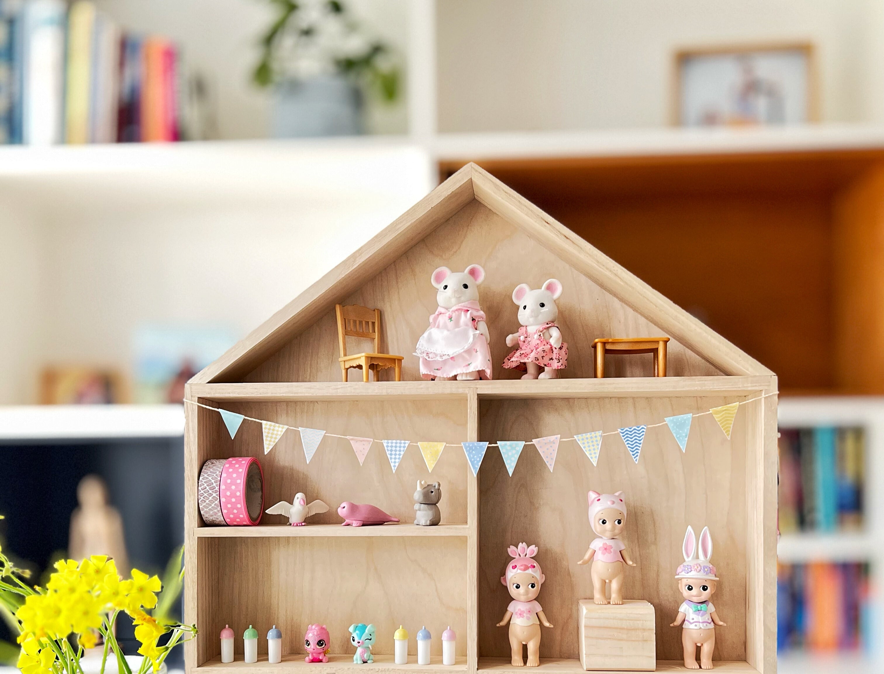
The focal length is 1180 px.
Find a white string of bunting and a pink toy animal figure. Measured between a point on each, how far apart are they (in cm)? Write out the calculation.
White string of bunting: at (502, 445), depth ≈ 82.4 cm
Pink toy animal figure: at (697, 601), depth ≈ 81.5 cm
Gap in the image plane ≈ 17.1 cm
Depth gap = 82.4 - 81.5 = 0.9 cm
Distance = sqrt(gap in the image plane^2 + depth gap^2) = sqrt(17.1^2 + 0.9^2) = 17.1 cm
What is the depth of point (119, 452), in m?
1.08
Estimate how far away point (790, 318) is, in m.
1.01
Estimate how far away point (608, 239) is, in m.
1.02
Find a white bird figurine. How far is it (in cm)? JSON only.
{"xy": [298, 510], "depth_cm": 83.7}
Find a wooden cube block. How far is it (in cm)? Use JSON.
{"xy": [618, 636], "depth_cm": 80.8}
